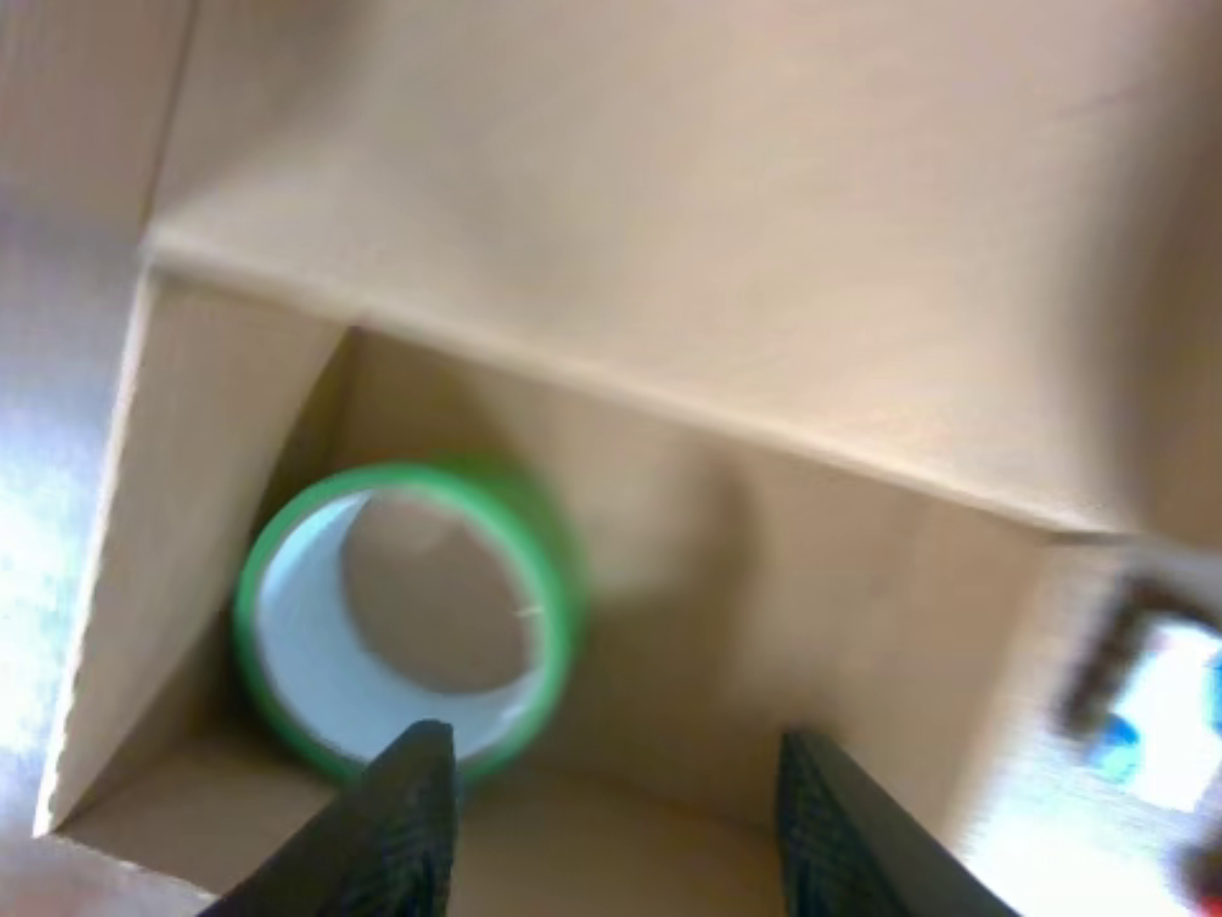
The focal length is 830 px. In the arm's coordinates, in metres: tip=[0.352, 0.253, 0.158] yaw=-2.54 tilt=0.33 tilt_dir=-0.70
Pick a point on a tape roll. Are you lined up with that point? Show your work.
Tape roll: pixel (339, 699)
Where the gripper would land: (668, 506)
Gap right in the picture ≈ -0.097 m
Gap up in the picture ≈ -0.057 m
Picture right, in the arm's axes = (cos(yaw), sin(yaw)) = (cos(-2.54), sin(-2.54)) = (-0.824, -0.566)
Picture up, in the arm's axes = (-sin(yaw), cos(yaw)) = (0.566, -0.824)
Move = gap right × picture right + gap up × picture up = -0.097 × (-0.824, -0.566) + (-0.057) × (0.566, -0.824) = (0.048, 0.102) m
New position = tip + move = (0.352, 0.253) + (0.048, 0.102) = (0.400, 0.355) m
Distance to move = √(0.048² + 0.102²) = 0.113 m
Lined up (within 0.02 m)? 0.113 ≥ 0.02, so no
